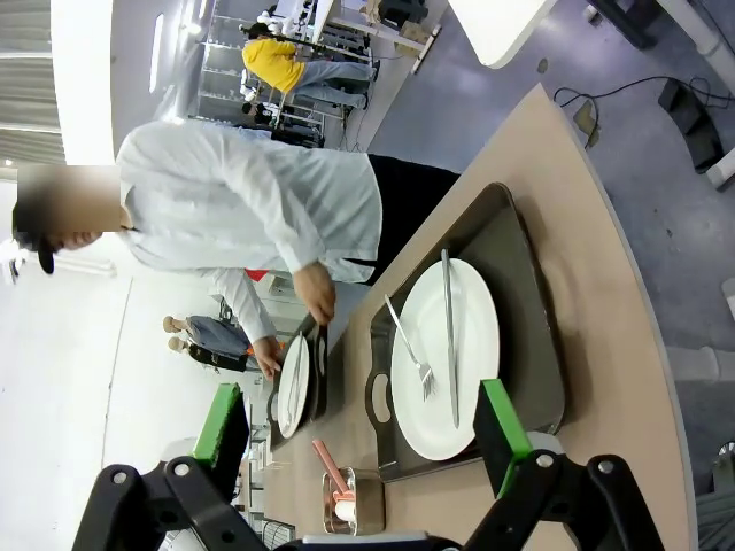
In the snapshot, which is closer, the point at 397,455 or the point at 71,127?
the point at 397,455

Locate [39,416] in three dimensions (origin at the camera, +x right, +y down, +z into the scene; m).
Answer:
(-4.204, 1.680, 3.942)

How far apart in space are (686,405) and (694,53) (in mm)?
1067

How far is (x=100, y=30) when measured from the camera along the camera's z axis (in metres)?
2.363

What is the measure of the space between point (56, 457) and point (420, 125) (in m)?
5.513

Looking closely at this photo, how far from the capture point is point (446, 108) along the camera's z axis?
7.529 feet

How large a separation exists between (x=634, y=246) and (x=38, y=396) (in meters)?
6.058

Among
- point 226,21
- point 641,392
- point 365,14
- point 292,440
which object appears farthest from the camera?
point 226,21

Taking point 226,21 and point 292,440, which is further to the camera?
point 226,21

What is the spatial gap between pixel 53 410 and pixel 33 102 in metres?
3.730

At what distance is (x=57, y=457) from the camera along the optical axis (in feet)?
12.756

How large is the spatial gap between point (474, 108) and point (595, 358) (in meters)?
1.994

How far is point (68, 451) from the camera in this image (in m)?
3.995

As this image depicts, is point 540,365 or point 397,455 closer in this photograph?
point 540,365

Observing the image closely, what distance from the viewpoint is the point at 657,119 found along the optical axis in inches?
41.36

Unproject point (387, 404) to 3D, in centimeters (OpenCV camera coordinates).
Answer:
(3.2, 20.4, 69.0)

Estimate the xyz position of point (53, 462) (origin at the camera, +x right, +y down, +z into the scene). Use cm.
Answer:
(-397.6, 223.8, 382.7)

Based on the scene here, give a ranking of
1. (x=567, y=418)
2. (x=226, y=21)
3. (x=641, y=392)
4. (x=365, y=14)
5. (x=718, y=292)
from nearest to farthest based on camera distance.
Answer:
(x=641, y=392), (x=567, y=418), (x=718, y=292), (x=365, y=14), (x=226, y=21)

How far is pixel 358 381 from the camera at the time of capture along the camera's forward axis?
2.734 feet

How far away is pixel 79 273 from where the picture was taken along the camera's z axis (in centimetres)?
485.7

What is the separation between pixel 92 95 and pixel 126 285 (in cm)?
294.3

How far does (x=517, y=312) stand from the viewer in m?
0.430

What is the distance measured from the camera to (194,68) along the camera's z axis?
16.988 ft
